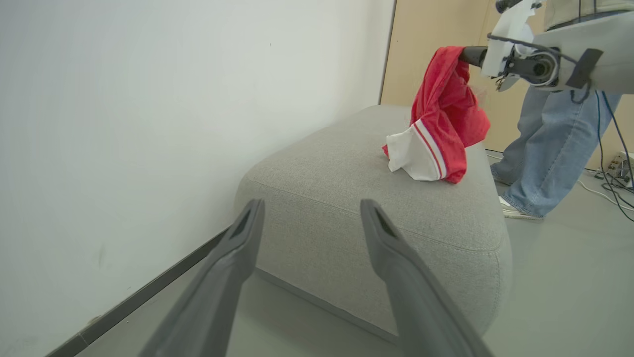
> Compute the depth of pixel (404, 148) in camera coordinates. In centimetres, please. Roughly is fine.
The depth is 49 cm.
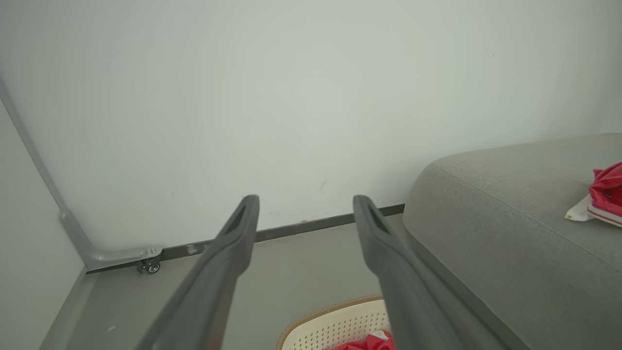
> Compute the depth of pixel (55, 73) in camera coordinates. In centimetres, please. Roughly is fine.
The depth is 52 cm.
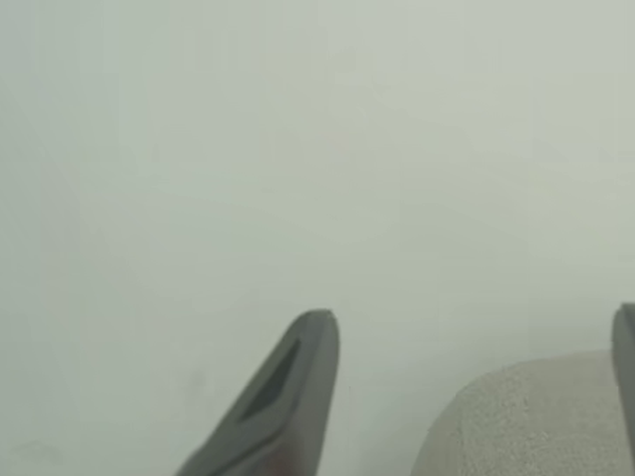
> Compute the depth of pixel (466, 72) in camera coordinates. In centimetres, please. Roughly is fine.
The depth is 61 cm.
